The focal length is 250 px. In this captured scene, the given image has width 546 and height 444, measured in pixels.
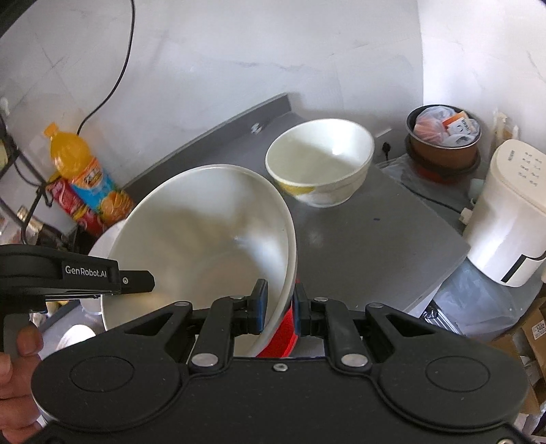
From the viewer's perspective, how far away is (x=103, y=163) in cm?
46.9

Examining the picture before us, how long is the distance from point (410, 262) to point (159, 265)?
0.275 m

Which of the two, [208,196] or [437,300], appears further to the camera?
[437,300]

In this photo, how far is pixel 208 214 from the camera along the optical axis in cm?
19.4

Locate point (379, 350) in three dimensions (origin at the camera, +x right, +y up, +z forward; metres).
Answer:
(0.031, -0.039, 0.068)

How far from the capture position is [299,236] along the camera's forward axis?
353 mm

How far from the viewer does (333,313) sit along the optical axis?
0.279 feet

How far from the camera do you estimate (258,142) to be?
1.760 feet

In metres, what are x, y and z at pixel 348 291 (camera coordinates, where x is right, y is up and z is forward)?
(0.081, -0.076, 0.286)

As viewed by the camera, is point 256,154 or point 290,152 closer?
point 290,152

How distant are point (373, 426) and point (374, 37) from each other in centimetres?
81.0

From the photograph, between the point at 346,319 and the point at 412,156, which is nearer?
the point at 346,319

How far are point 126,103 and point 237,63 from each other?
25.8cm

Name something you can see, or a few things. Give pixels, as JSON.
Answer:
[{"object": "white appliance", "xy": [512, 212]}, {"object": "yellow band", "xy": [297, 189]}]

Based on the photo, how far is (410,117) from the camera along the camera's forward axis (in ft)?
2.084

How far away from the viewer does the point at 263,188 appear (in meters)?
0.150

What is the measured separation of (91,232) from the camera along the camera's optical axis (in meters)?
0.474

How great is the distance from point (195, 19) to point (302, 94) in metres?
0.330
